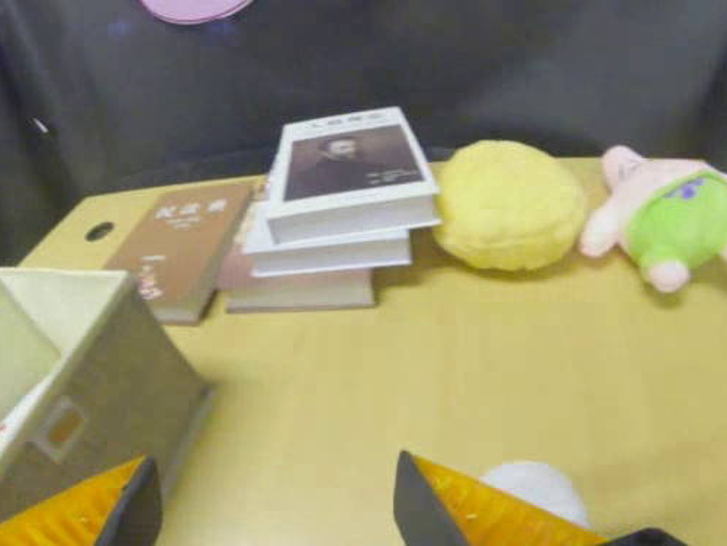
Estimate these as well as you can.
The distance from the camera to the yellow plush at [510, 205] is 43.9 centimeters.
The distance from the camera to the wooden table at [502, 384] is 38.0 centimeters.
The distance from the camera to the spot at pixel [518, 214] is 43.6 centimeters.
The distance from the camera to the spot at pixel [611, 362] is 37.1 centimeters.
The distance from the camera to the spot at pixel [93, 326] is 25.9 centimeters.
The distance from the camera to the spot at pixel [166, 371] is 34.3 centimeters.
